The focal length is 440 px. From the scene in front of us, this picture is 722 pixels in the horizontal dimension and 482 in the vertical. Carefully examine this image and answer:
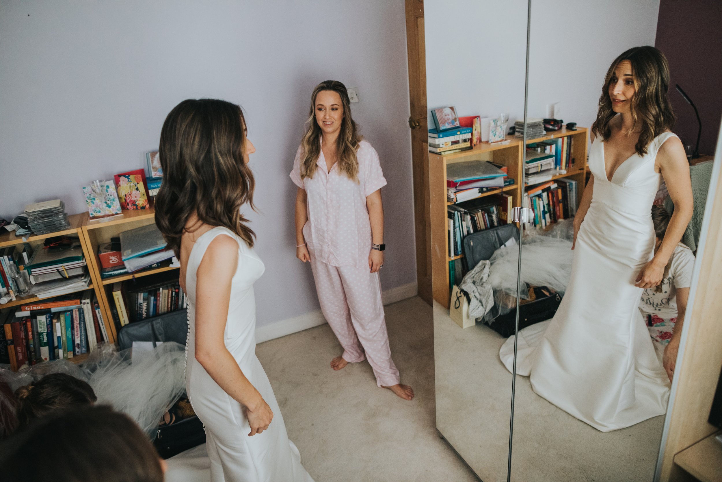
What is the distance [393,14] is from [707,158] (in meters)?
2.18

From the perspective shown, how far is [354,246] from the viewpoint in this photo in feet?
7.34

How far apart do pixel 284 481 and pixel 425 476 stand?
66 cm

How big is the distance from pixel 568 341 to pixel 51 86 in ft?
8.11

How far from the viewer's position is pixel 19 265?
2141 millimetres

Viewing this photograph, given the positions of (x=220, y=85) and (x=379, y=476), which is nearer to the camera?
(x=379, y=476)

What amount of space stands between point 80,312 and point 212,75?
4.62ft

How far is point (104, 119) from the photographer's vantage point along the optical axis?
88.4 inches

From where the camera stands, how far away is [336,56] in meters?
2.56

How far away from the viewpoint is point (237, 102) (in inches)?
96.1

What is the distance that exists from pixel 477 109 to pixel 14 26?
2.14 metres

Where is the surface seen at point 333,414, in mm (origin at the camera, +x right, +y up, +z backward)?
(-140, -879, -2244)

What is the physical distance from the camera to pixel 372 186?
7.22ft

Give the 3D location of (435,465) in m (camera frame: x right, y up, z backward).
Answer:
(0.32, -0.96, -1.90)

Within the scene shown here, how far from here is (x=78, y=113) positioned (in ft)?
7.22

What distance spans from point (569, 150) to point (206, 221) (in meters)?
0.93

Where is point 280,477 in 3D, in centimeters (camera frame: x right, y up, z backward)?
(-27, -78, -146)

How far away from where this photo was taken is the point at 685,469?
1080mm

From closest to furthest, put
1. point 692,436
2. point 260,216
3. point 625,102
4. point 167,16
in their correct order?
point 625,102, point 692,436, point 167,16, point 260,216

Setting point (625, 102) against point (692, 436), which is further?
point (692, 436)

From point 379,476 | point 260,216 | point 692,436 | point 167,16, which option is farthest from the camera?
point 260,216

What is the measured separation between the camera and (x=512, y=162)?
4.13ft

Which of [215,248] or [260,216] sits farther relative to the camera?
[260,216]
